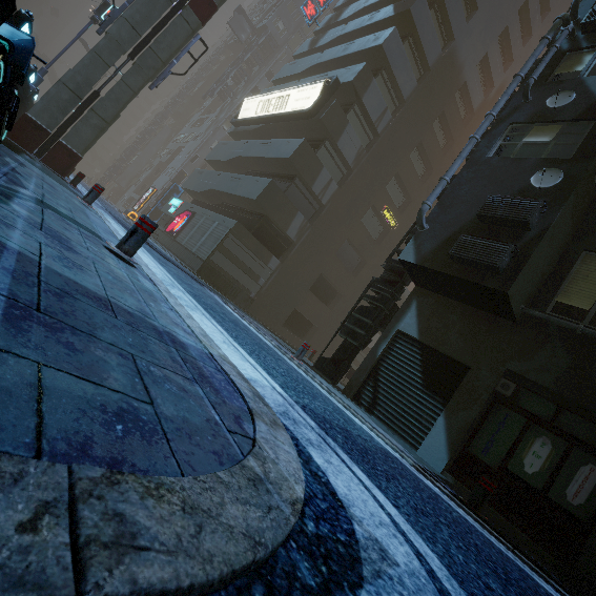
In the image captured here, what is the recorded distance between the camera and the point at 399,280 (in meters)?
11.1

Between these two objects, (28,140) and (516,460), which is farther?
(28,140)

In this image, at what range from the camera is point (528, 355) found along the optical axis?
7.87 meters

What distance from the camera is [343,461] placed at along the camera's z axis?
2567mm

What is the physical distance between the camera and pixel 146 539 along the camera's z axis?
69 centimetres

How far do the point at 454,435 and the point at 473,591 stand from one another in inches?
265

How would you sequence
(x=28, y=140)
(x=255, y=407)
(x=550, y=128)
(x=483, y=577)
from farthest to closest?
(x=28, y=140)
(x=550, y=128)
(x=483, y=577)
(x=255, y=407)

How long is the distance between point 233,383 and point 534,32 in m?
39.0

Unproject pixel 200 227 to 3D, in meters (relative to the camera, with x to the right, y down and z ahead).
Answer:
(-5.86, -4.25, 19.95)

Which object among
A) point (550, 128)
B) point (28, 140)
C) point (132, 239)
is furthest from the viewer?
point (28, 140)

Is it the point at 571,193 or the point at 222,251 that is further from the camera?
the point at 222,251

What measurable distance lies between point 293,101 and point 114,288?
72.6 ft

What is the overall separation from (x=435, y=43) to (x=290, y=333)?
70.0ft

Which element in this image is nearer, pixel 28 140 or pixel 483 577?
pixel 483 577

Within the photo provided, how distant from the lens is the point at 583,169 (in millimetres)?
7727

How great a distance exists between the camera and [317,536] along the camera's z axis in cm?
133

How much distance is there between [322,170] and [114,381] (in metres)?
20.1

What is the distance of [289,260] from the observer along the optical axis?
67.4 ft

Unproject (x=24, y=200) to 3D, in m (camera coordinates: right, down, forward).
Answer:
(-2.66, -0.96, 3.22)

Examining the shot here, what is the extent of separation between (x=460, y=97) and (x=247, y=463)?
31.7m

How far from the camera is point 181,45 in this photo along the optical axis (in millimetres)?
14264

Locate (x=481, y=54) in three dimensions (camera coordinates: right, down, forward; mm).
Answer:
(13665, -18154, 24195)

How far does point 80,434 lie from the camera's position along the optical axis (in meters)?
0.87
